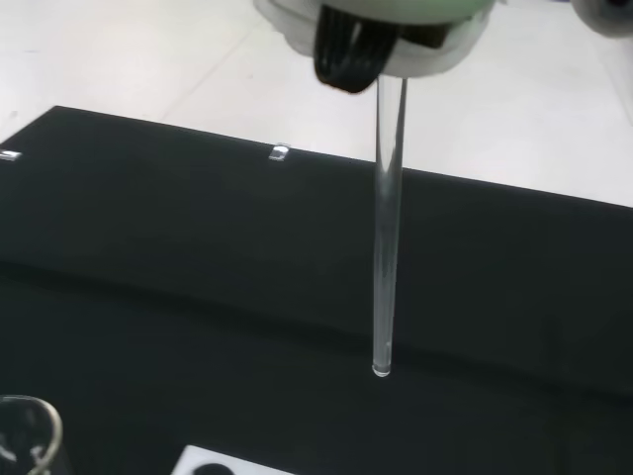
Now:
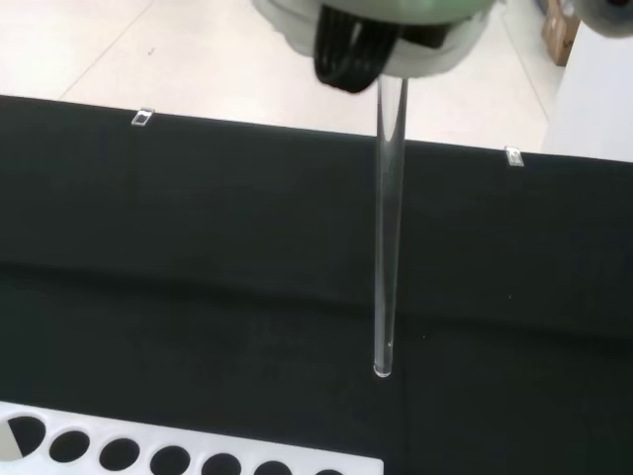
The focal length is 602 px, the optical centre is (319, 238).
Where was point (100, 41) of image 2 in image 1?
[198, 69]
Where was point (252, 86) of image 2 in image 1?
[341, 121]
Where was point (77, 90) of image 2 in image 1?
[176, 116]
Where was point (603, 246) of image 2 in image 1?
out of view
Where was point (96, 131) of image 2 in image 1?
[232, 169]
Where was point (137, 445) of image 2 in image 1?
out of view
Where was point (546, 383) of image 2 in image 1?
out of view
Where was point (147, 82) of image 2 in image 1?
[241, 112]
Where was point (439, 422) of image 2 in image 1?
out of view
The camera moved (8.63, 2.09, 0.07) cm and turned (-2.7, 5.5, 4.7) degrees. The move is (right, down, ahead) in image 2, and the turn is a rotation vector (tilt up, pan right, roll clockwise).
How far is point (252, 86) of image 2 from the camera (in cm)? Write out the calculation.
Match in image 1: (341, 121)
Lens distortion: small
Without the rotation = (341, 121) rotated by (2.7, -5.5, -4.7) degrees = (272, 92)
Parallax in x = 272 - 252 = 20 px
Pixels from centre = 272 - 319 = -47 px
Depth = (focal length × move right - pixels from centre × move ahead) / parallax = (602 × 8.63 - (-47) × 0.07) / 20 = (5195.26 - (-3.29)) / 20 = 5198.55 / 20 = 259.9 cm
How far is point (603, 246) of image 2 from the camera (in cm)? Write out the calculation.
Match in image 1: out of view, so can't triangulate
Depth by eye ≈ 66.8 cm
